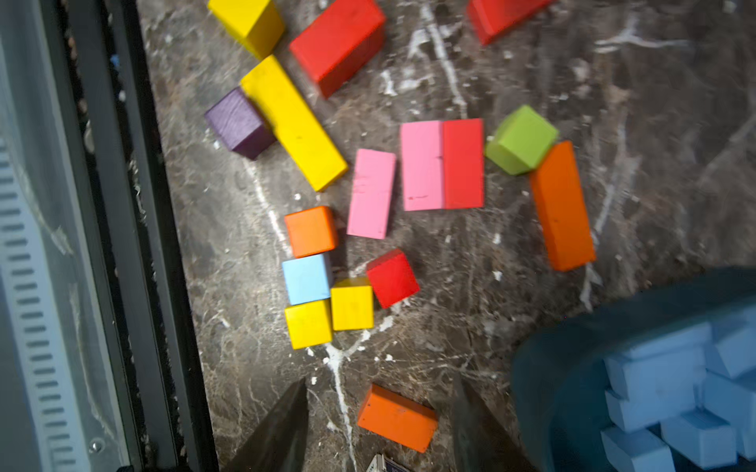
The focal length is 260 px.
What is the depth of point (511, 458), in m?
0.06
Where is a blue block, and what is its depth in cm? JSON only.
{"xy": [308, 276], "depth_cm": 18.6}
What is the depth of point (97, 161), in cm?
20.5
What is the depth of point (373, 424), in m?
0.21
